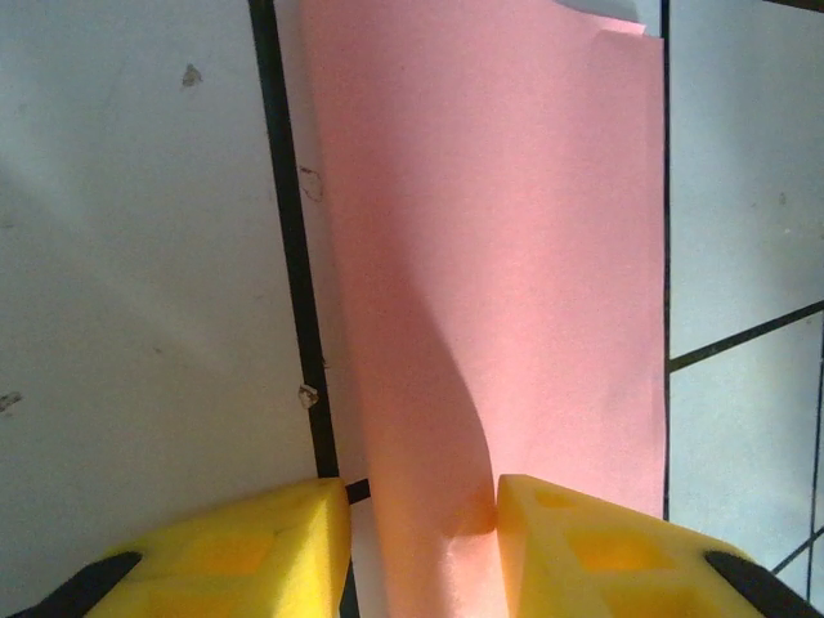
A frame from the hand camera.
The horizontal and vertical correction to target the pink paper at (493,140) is 1.5 cm to the right and 5.8 cm up.
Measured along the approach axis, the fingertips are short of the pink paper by 3.6 cm.
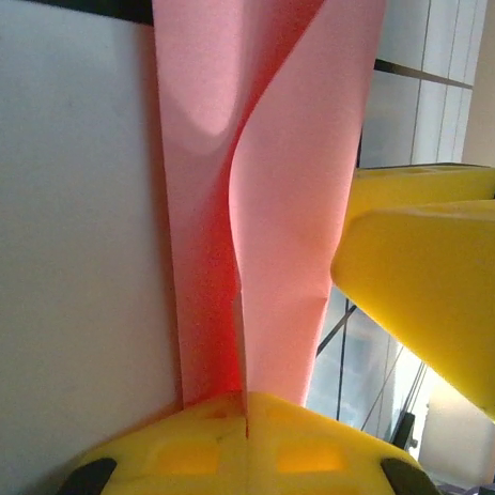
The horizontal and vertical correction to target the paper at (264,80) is 0.4 cm to the right and 6.7 cm up.
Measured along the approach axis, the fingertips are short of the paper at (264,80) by 1.6 cm.
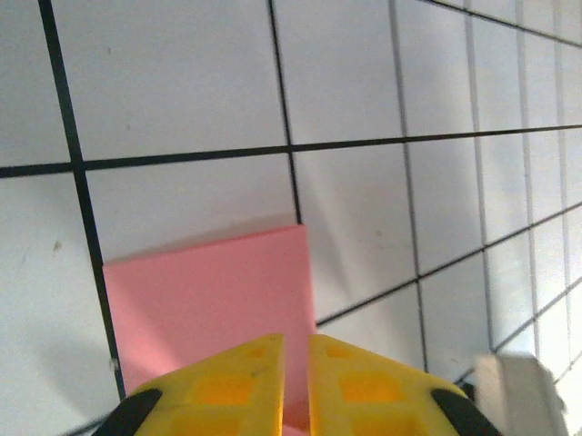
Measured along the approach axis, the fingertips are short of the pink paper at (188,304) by 5.8 cm.
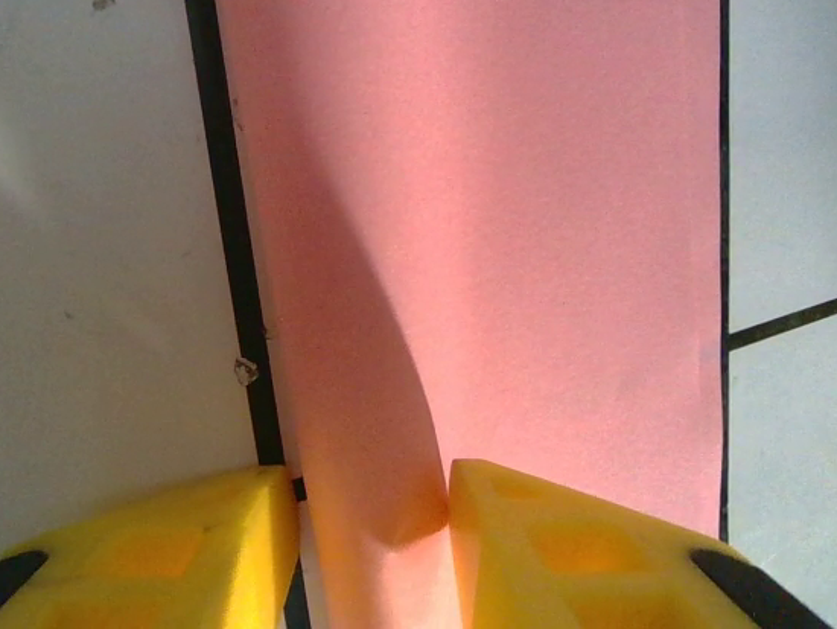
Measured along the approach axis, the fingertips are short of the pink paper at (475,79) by 2.9 cm.
